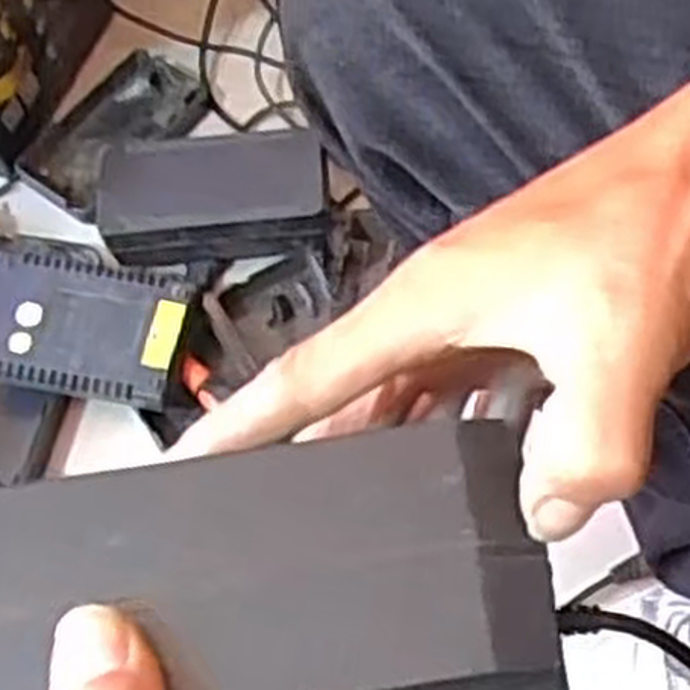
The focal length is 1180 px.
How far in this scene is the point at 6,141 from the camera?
948 mm

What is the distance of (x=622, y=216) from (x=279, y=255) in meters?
0.629

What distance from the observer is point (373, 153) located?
0.459 meters

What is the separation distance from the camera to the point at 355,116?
45.4cm

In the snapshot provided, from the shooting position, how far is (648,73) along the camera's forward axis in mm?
406

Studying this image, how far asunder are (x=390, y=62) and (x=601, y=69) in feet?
0.261

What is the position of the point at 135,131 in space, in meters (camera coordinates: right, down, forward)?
(-0.172, -0.177, 0.988)

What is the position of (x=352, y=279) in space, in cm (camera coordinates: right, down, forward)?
(0.6, -4.8, 86.6)

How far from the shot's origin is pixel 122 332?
845 millimetres

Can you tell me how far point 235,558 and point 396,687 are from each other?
0.165ft

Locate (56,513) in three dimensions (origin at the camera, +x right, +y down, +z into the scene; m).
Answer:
(-0.071, 0.042, 0.301)

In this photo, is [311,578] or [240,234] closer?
[311,578]

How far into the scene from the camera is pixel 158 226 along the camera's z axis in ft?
2.841

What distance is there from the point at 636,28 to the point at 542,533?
0.672 feet

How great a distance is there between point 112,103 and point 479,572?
2.594 feet

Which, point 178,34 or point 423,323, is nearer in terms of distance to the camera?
point 423,323

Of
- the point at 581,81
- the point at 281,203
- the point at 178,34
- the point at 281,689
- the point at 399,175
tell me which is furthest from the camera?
the point at 178,34

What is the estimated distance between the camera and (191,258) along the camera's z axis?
90.3cm

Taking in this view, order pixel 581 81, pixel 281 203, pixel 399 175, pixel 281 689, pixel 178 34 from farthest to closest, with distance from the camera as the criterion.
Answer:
pixel 178 34
pixel 281 203
pixel 399 175
pixel 581 81
pixel 281 689

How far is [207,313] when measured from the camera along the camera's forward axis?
0.887m

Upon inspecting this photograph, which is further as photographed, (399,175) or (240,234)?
(240,234)

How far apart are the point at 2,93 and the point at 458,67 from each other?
23.18 inches

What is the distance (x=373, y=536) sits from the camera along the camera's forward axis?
0.292m
